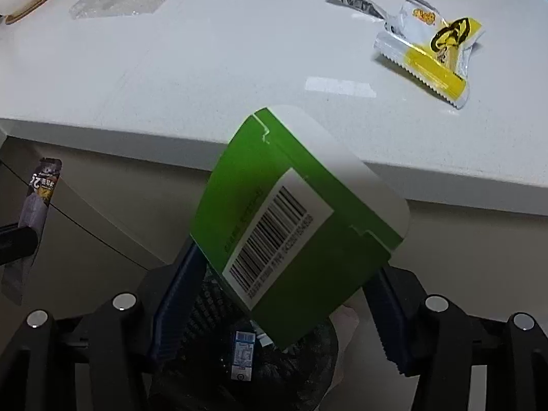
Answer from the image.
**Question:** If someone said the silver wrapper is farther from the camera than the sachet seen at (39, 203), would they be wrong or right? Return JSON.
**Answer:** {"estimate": "right"}

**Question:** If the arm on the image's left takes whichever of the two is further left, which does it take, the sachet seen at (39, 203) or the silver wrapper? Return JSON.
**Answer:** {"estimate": "the sachet"}

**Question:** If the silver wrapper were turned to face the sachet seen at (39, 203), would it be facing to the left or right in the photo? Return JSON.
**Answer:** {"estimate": "left"}

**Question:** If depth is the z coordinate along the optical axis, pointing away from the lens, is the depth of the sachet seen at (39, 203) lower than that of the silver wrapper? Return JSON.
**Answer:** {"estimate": "yes"}

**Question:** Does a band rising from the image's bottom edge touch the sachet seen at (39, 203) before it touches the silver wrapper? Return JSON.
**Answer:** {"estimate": "yes"}

